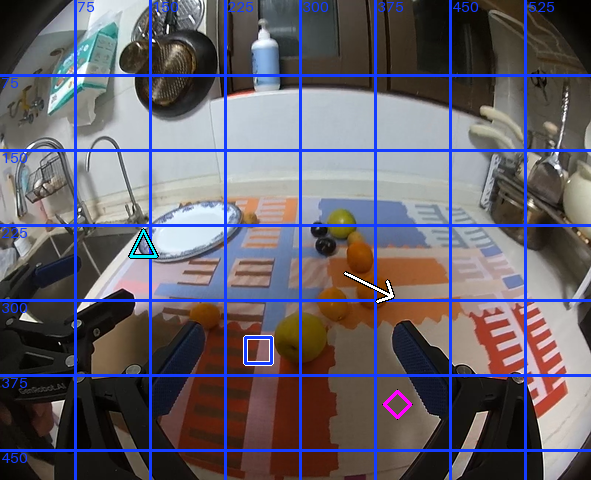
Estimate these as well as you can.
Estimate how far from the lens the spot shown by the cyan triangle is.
37.0 cm
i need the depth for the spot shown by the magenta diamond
16.3 cm
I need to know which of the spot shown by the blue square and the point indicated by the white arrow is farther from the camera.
the point indicated by the white arrow
